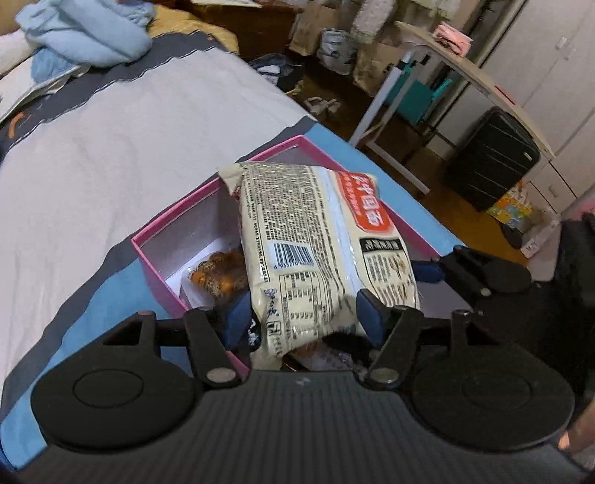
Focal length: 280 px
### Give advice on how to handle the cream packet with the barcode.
Grip it gently but securely so the soft packaging doesn't tear or its contents get crushed.

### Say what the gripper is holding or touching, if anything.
The gripper is holding a large cream packet with a red label and a barcode.

### the depth at the spot at <219, 275>?
Around 23.9 cm.

### I need to know: is the cream noodle packet at <319, 257> over 8 cm from the camera? Yes or no?
Yes.

### Say whether the open pink box at <178, 208> sits closer to the lens than the black suitcase at <490, 156> does. Yes or no?
Yes.

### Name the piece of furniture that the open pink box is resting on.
On the bed

### What's the distance from my viewpoint to the spot at <465, 70>?
Around 56.7 cm.

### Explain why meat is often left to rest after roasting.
Resting lets the juices settle back through the meat, so less liquid runs out when it is cut.

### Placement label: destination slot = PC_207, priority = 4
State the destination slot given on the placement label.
The destination slot is PC_207.

